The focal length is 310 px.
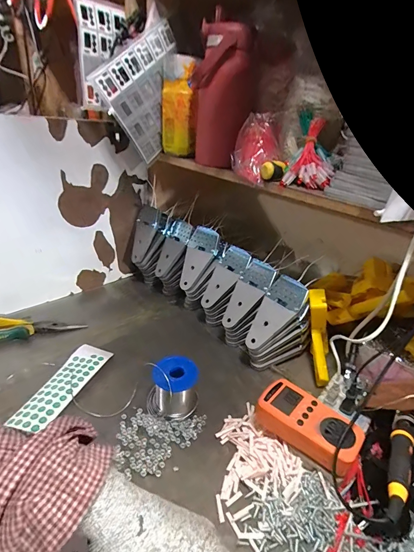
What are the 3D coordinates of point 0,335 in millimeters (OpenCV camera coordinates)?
(-358, 105, 548)

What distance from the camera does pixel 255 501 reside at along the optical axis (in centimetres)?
35.0

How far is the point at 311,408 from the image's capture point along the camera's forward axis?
0.40 meters

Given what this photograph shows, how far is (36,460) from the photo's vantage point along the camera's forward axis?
0.22 metres

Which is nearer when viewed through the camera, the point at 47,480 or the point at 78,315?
the point at 47,480

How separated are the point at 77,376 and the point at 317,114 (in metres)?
0.55

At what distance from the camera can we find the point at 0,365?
0.51 m

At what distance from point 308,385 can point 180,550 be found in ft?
1.21

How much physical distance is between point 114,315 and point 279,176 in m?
0.43

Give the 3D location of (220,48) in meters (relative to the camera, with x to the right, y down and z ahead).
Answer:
(0.022, -0.348, 0.483)

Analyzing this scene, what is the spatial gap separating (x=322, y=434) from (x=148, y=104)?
24.48 inches

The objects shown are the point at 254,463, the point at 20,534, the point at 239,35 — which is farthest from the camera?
the point at 239,35

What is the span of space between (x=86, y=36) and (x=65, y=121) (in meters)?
0.15

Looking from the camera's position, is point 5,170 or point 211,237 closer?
point 5,170

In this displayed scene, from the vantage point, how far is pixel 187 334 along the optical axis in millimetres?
613

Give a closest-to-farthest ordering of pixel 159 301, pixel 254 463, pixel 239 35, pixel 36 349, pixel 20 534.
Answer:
pixel 20 534, pixel 254 463, pixel 239 35, pixel 36 349, pixel 159 301

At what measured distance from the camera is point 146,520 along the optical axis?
224 mm

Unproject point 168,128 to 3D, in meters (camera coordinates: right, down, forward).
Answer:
(-0.073, -0.284, 0.607)

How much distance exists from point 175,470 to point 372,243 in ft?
2.20

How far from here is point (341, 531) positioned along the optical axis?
12.43 inches

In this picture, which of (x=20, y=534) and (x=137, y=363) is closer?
(x=20, y=534)

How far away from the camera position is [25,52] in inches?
38.48

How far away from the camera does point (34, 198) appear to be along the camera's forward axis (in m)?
0.57
